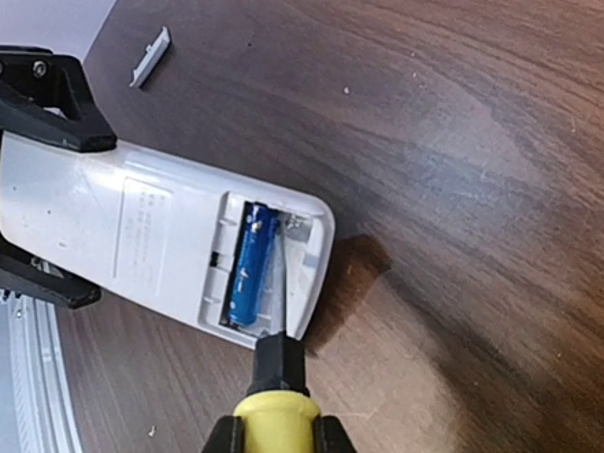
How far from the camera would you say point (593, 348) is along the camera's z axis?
0.303ft

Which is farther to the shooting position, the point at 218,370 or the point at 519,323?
the point at 218,370

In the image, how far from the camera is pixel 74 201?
147 millimetres

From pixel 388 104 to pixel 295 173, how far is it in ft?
0.154

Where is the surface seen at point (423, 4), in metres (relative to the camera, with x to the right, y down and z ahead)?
(0.047, -0.083, 0.158)

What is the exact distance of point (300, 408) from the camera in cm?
8.8

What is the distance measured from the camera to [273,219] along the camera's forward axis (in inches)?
5.44

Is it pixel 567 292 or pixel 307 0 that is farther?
pixel 307 0

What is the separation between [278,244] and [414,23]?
0.314 ft

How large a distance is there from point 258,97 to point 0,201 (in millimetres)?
127

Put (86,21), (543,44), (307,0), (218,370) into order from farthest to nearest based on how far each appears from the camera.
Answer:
(86,21)
(307,0)
(218,370)
(543,44)

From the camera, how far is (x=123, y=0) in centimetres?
51.1

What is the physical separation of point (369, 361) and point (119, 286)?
8.7cm

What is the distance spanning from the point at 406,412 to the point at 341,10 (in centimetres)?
16.4

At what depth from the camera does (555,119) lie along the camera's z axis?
113 mm

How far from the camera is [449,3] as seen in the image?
149 mm

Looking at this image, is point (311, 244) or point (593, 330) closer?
point (593, 330)

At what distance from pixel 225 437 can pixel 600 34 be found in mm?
138

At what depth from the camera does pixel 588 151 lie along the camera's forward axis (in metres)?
0.104

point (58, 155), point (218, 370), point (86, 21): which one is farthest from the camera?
point (86, 21)

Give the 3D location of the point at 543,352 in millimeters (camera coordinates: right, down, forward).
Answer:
(59, 31, 101)

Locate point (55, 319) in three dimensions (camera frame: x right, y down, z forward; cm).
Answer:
(-20.7, 8.3, 35.2)

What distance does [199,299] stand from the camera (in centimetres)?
14.7
